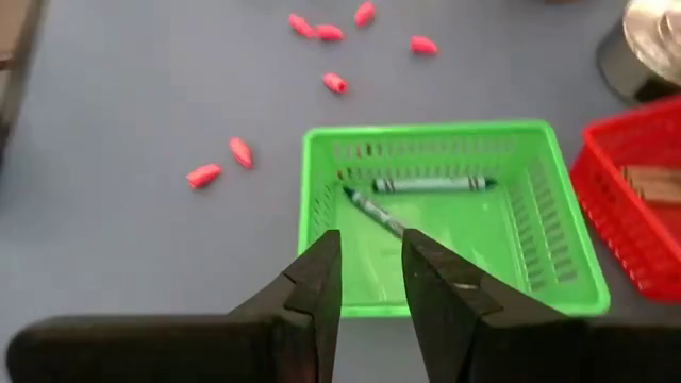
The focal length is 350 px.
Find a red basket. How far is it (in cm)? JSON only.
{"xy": [634, 138], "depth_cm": 22.3}
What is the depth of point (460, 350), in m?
0.07
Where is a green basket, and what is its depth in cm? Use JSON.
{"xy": [512, 227], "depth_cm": 23.6}
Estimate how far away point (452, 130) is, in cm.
21.4
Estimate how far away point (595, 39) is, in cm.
31.3
